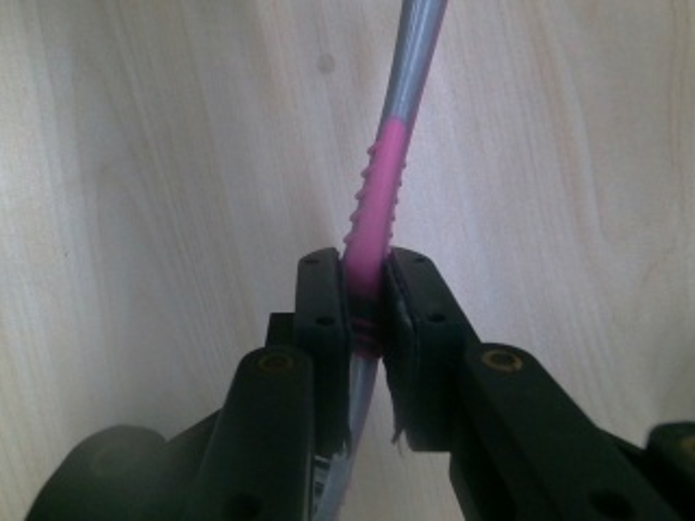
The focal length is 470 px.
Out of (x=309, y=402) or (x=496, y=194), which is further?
(x=496, y=194)

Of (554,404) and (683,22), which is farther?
(683,22)

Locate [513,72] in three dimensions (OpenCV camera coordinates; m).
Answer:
(0.056, -0.063, 0.161)

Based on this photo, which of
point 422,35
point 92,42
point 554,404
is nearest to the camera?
point 554,404

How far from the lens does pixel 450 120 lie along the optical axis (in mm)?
161

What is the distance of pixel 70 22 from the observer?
0.495 feet

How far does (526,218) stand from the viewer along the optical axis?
16.5cm

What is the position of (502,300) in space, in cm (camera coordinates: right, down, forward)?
(5.4, 1.4, 16.7)

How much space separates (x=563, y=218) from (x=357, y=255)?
0.336 feet

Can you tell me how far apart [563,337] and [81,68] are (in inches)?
7.44

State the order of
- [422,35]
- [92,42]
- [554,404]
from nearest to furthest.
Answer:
[554,404] → [422,35] → [92,42]

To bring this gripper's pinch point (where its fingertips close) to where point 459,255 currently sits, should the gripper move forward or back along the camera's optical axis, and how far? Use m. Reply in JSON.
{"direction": "forward", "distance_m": 0.052}

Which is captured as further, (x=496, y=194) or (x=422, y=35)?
(x=496, y=194)

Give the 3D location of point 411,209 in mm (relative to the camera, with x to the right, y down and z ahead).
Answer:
(22, -17, 163)

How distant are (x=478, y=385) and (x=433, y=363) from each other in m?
0.010

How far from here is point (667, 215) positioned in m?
0.168

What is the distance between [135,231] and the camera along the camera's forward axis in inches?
6.18

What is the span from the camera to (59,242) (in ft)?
0.511

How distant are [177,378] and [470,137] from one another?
0.429 feet

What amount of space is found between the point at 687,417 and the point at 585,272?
0.066 meters

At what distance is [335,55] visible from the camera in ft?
0.516

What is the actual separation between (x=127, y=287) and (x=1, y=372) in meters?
0.055

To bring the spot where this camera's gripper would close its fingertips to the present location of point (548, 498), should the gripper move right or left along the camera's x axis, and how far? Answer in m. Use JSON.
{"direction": "right", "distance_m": 0.018}

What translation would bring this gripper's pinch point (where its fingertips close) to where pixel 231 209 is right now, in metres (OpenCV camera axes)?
(-0.042, -0.024, 0.046)

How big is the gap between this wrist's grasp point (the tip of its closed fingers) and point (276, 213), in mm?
58

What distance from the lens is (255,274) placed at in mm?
161

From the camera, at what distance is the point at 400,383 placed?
0.273 ft
